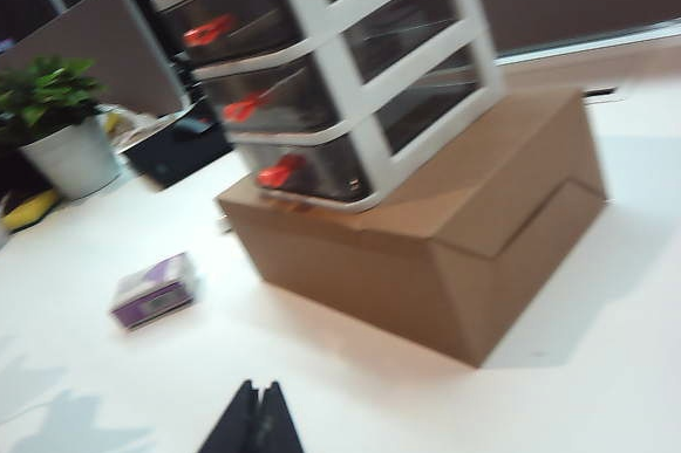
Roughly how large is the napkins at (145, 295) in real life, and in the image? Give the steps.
True span ≈ 8.3 cm
Endpoints: (110, 311), (194, 274)
Span in the image = √((194 - 110)² + (311 - 274)²) = 92 px
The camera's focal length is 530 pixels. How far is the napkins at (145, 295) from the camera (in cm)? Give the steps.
Distance = focal length · true span / span in the image = 530 · 8.3 / 92 = 47.8 cm
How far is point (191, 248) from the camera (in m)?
0.617
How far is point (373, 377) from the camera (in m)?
0.331
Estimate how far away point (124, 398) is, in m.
0.418
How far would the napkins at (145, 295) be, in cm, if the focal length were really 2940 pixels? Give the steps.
Distance = focal length · true span / span in the image = 2940 · 8.3 / 92 = 265.2 cm
